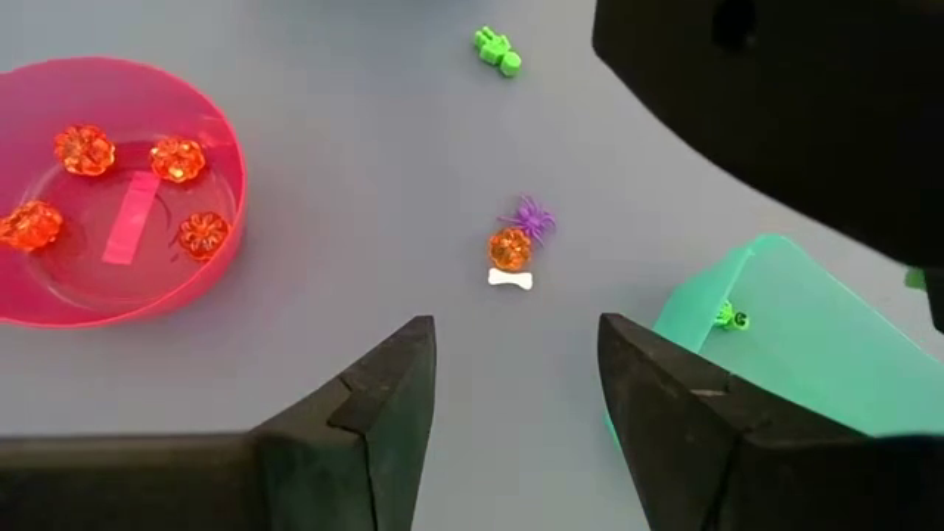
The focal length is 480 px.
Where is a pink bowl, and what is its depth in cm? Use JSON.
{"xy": [67, 289], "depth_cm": 21.8}
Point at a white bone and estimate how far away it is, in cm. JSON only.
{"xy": [499, 278], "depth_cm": 26.4}
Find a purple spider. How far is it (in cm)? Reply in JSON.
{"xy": [533, 220], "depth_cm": 28.1}
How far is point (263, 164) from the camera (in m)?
0.260
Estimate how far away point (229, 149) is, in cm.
24.0
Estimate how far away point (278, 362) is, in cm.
23.3
